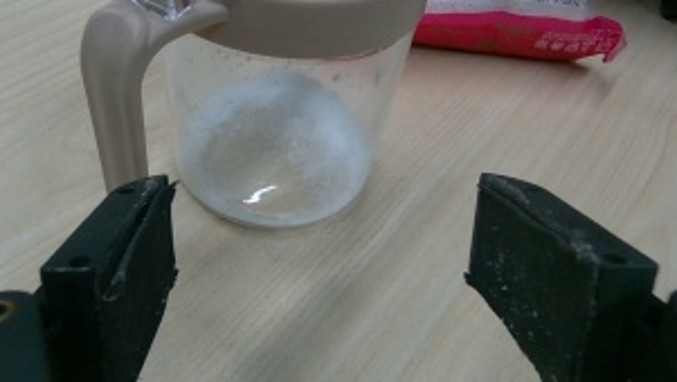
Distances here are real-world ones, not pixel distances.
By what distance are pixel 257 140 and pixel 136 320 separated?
0.259ft

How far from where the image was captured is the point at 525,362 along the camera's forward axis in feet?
0.542

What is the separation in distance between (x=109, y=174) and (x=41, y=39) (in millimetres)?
160

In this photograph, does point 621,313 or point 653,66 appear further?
point 653,66

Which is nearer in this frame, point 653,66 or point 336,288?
point 336,288

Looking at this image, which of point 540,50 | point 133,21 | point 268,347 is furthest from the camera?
point 540,50

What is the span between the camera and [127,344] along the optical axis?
0.234 feet

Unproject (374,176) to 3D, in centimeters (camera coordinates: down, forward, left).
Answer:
(-0.6, 20.5, -1.4)

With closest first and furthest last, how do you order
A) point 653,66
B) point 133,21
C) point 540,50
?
point 133,21, point 540,50, point 653,66

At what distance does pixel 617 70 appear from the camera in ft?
0.954

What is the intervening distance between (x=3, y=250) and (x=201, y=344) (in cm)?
7.6

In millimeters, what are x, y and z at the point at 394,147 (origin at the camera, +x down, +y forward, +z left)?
(-20, 219, -24)

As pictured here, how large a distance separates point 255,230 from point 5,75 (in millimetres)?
142

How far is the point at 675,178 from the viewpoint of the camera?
23.7 centimetres

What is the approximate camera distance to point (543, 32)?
25.7cm

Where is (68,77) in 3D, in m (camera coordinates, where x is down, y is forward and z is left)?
(-0.053, 0.213, 0.126)

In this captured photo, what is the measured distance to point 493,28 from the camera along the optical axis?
0.255 m

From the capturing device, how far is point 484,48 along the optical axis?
0.267 meters

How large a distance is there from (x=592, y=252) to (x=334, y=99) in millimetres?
81

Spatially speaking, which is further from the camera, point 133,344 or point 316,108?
point 316,108

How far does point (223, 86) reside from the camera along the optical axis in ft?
0.428

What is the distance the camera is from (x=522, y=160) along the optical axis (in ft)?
0.747

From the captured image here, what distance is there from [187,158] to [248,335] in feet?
0.207
